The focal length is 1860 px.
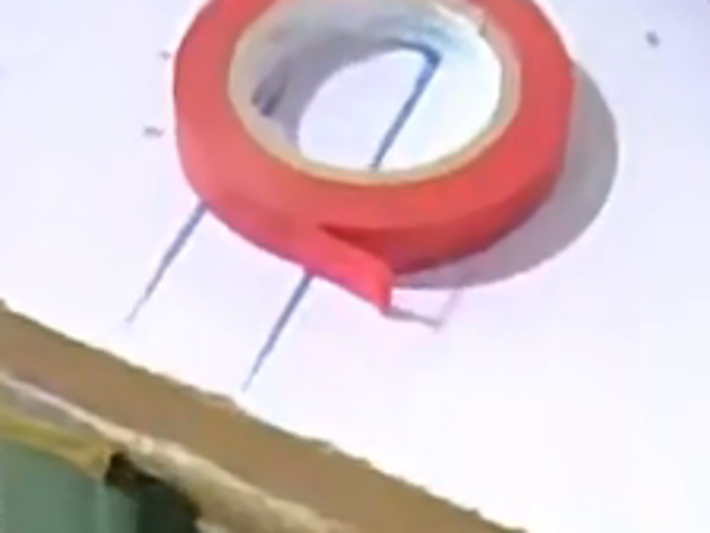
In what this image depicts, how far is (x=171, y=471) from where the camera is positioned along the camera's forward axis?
27.0 centimetres

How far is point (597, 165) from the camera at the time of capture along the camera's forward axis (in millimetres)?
289

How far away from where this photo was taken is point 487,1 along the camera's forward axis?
0.296 m

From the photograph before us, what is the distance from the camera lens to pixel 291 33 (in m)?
0.290

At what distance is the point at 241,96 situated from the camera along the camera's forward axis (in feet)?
0.927

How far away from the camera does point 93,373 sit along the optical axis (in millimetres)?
272

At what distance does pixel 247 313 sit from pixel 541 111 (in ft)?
0.182

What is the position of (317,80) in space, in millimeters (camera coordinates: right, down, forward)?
(-6, -29, 296)

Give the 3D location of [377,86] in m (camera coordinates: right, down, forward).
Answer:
(0.003, -0.028, 0.296)

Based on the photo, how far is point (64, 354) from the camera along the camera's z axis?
0.887ft

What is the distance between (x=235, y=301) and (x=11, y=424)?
0.146 feet

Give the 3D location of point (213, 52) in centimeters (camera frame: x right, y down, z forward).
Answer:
(-2.2, -3.3, 28.5)

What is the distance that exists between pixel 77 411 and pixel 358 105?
0.214ft

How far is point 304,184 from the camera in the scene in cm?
27.1

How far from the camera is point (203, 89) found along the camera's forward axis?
0.281 m
